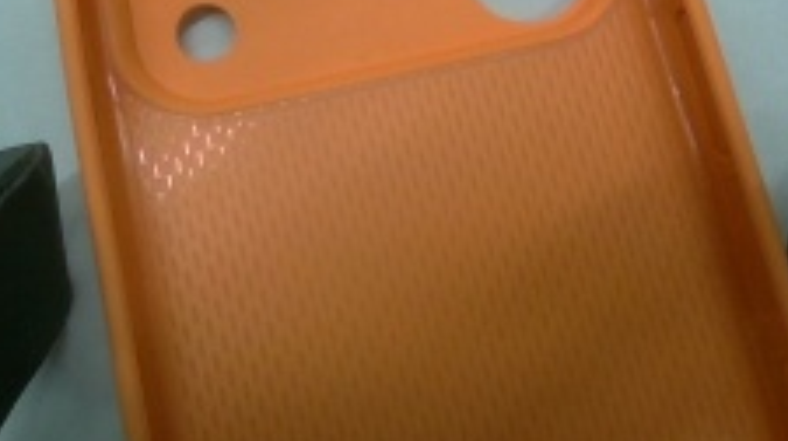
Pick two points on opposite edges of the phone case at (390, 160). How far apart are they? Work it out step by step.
Physical span ≈ 7.2 cm
Edge pixels: (93, 211), (735, 102)
Span in pixels = sqrt((735 - 93)^2 + (211 - 102)^2) = 651 px
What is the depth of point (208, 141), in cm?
9.8
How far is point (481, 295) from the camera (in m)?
0.095
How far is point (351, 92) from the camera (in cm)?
9.9
